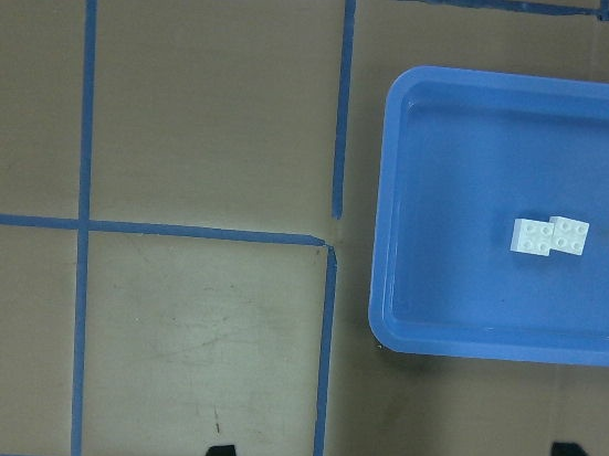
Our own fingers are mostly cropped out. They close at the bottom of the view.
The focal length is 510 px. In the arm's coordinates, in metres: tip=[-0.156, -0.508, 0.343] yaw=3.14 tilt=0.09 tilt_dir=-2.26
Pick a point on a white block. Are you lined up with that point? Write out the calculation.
White block: at (532, 239)
Going straight down, the gripper lands at: (352, 308)
Error right in the image ≈ 0.174 m
Error up in the image ≈ 0.065 m
Image right, in the arm's axes = (cos(yaw), sin(yaw)) = (cos(3.14), sin(3.14)) = (-1.000, 0.002)
Image up, in the arm's axes = (-sin(yaw), cos(yaw)) = (-0.002, -1.000)
Move = error right · image right + error up · image up = 0.174 · (-1.000, 0.002) + 0.065 · (-0.002, -1.000) = (-0.174, -0.065) m
New position = tip + move = (-0.156, -0.508) + (-0.174, -0.065) = (-0.330, -0.573) m
Distance to move = √((-0.174)² + (-0.065)²) = 0.186 m
Lined up (within 0.02 m)? 0.186 ≥ 0.02, so no
